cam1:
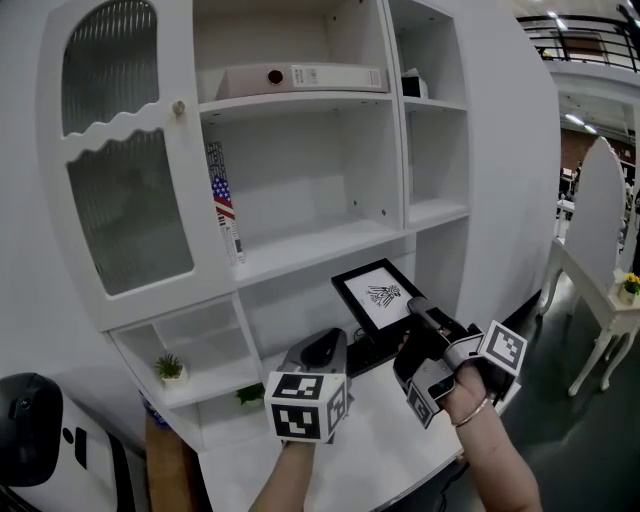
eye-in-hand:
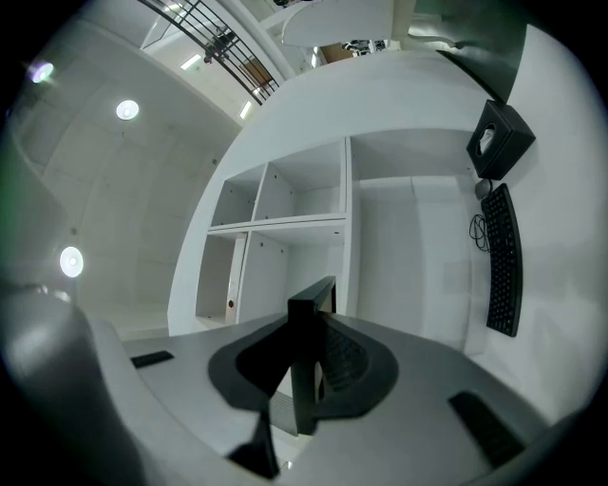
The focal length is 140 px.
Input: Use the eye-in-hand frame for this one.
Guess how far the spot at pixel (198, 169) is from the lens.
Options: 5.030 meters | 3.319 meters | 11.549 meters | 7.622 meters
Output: 3.319 meters
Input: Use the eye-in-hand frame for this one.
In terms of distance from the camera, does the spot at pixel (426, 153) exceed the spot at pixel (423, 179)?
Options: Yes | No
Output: No
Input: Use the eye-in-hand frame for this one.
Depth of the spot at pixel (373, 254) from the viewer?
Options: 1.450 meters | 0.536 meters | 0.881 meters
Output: 0.536 meters
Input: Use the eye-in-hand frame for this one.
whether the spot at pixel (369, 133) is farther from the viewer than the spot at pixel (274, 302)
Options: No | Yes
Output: No
